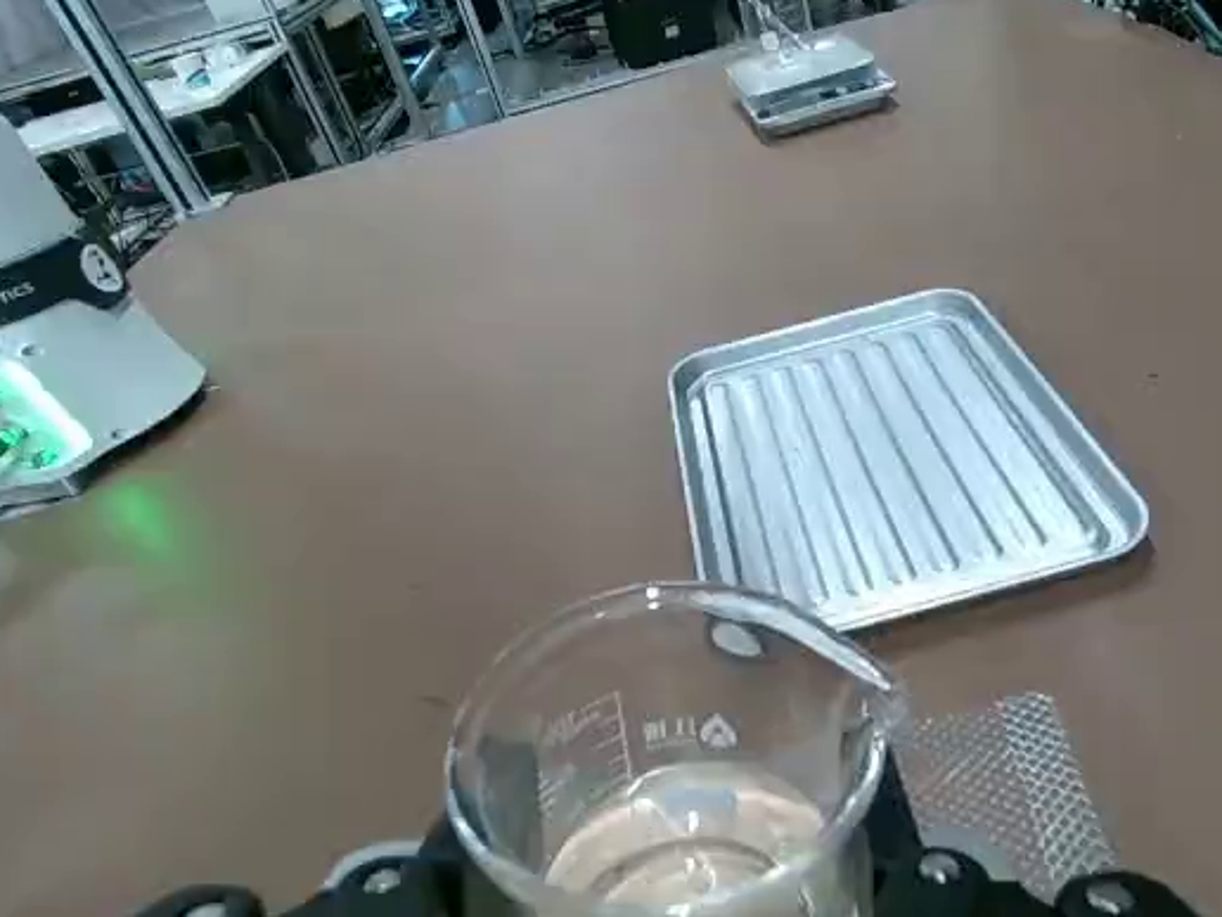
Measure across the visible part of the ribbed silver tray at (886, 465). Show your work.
Physical span ≈ 19.7 cm
Edge pixels: (689, 513), (1072, 412)
Span in pixels = √((1072 − 689)² + (513 − 412)²) = 396 px
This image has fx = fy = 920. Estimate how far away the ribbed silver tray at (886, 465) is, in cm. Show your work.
Distance = focal length × physical span / span in pixels = 920 × 19.7 / 396 = 45.8 cm
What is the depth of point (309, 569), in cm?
51.9
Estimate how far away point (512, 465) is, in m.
0.559
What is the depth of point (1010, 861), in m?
0.181
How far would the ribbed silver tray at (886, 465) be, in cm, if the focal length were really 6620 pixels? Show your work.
Distance = focal length × physical span / span in pixels = 6620 × 19.7 / 396 = 329.3 cm
